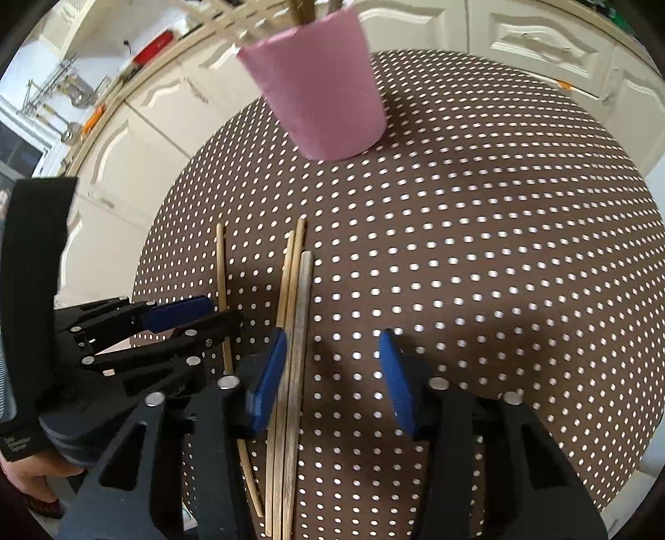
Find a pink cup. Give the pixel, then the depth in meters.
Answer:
[320, 91], 0.130 meters

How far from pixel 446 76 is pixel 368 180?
6.18 inches

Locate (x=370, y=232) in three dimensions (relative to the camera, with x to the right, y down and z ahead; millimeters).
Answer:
(25, -24, 159)

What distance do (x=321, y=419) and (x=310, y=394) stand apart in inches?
0.66

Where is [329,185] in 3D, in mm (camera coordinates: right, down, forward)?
(-2, -61, 179)

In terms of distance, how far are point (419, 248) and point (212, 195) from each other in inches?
7.57

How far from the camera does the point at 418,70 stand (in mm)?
194

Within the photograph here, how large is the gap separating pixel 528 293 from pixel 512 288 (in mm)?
11

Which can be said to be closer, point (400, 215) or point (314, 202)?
point (400, 215)

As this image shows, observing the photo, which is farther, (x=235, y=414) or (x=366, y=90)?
(x=366, y=90)

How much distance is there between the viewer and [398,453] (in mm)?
115

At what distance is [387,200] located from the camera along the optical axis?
164 mm

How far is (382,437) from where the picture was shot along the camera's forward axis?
122mm

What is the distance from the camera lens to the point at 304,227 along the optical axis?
0.17 meters

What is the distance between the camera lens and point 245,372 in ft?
0.28

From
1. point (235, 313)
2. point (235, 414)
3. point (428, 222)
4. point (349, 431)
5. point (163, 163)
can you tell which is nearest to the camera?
point (235, 414)

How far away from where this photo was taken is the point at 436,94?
177 millimetres

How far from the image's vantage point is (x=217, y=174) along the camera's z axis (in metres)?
0.23
